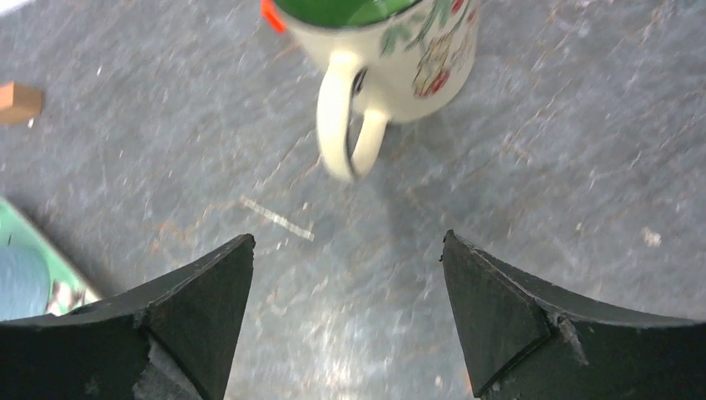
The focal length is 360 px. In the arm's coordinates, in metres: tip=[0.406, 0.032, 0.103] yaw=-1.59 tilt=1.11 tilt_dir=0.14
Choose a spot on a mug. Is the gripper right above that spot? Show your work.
Mug: pixel (390, 47)
Spot straight below the gripper: (390, 253)
Error right in the image ≈ 0.020 m
Error up in the image ≈ 0.084 m
Image right, in the arm's axes = (cos(yaw), sin(yaw)) = (cos(-1.59), sin(-1.59)) = (-0.019, -1.000)
Image up, in the arm's axes = (-sin(yaw), cos(yaw)) = (1.000, -0.019)
Move = error right × image right + error up × image up = 0.020 × (-0.019, -1.000) + 0.084 × (1.000, -0.019) = (0.084, -0.022) m
Goal = tip + move = (0.406, 0.032) + (0.084, -0.022) = (0.490, 0.010) m
Length of the move = √(0.084² + (-0.022)²) = 0.087 m
Lined up (within 0.02 m)? 0.087 ≥ 0.02, so no
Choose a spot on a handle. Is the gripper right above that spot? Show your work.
Handle: pixel (344, 77)
Spot straight below the gripper: (390, 253)
Error right in the image ≈ 0.000 m
Error up in the image ≈ 0.072 m
Image right, in the arm's axes = (cos(yaw), sin(yaw)) = (cos(-1.59), sin(-1.59)) = (-0.019, -1.000)
Image up, in the arm's axes = (-sin(yaw), cos(yaw)) = (1.000, -0.019)
Move = error right × image right + error up × image up = 0.000 × (-0.019, -1.000) + 0.072 × (1.000, -0.019) = (0.072, -0.001) m
Goal = tip + move = (0.406, 0.032) + (0.072, -0.001) = (0.478, 0.031) m
Length of the move = √(0.072² + (-0.001)²) = 0.072 m
Lined up (within 0.02 m)? 0.072 ≥ 0.02, so no
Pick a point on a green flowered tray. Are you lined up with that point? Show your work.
Green flowered tray: pixel (72, 293)
Spot straight below the gripper: (390, 253)
Error right in the image ≈ -0.282 m
Error up in the image ≈ -0.032 m
Image right, in the arm's axes = (cos(yaw), sin(yaw)) = (cos(-1.59), sin(-1.59)) = (-0.019, -1.000)
Image up, in the arm's axes = (-sin(yaw), cos(yaw)) = (1.000, -0.019)
Move = error right × image right + error up × image up = -0.282 × (-0.019, -1.000) + (-0.032) × (1.000, -0.019) = (-0.027, 0.283) m
Goal = tip + move = (0.406, 0.032) + (-0.027, 0.283) = (0.379, 0.315) m
Length of the move = √((-0.027)² + 0.283²) = 0.284 m
Lined up (within 0.02 m)? 0.284 ≥ 0.02, so no
